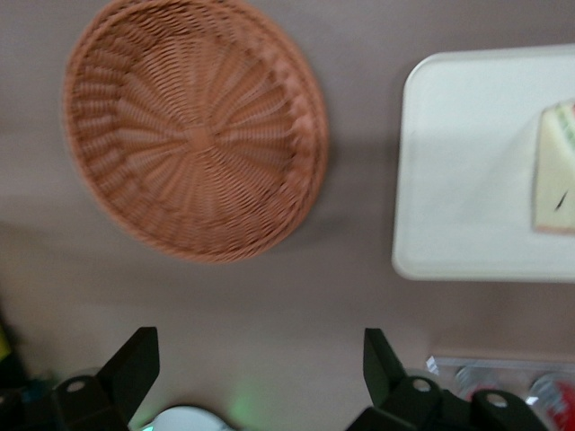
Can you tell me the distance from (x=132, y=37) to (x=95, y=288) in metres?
0.375

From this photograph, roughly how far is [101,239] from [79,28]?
0.271m

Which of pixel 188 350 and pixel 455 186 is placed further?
pixel 188 350

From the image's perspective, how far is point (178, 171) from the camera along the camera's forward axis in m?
0.434

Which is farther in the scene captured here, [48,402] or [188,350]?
[188,350]

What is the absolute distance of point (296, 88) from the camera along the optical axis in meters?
0.342

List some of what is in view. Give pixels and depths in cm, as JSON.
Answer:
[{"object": "sandwich", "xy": [556, 171], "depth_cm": 39.0}, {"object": "tray", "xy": [467, 180], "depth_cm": 40.6}]

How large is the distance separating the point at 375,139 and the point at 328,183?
2.99 inches

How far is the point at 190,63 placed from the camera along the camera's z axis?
1.249ft

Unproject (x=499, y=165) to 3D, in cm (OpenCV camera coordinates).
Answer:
(23.9, -6.2, 39.5)

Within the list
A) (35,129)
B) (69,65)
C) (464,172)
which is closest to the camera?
(69,65)

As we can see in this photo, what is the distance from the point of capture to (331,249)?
464mm

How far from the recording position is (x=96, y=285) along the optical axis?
0.537 metres

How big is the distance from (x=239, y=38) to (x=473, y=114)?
26.2 cm

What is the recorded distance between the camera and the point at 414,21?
351mm

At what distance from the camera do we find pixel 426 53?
36.1cm

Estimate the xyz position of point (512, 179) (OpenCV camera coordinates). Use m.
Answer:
(0.257, -0.047, 0.399)

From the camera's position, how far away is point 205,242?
0.439 meters
